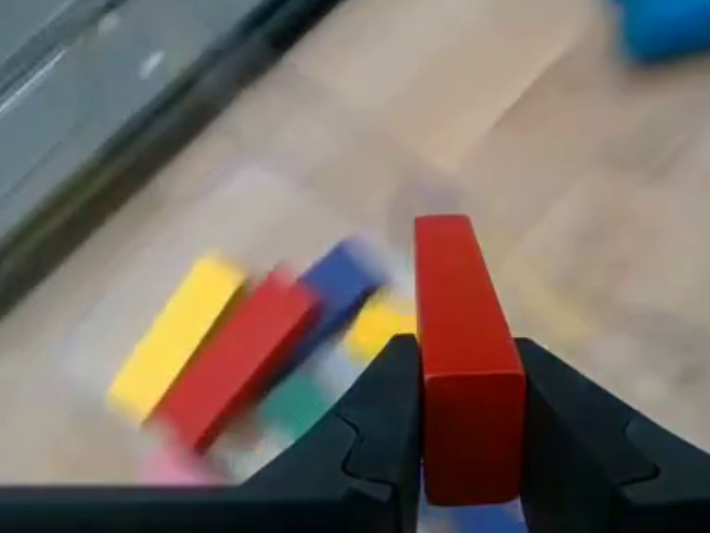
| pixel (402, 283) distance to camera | 27 cm |
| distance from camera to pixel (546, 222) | 26 cm |
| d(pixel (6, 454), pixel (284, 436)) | 13 cm |
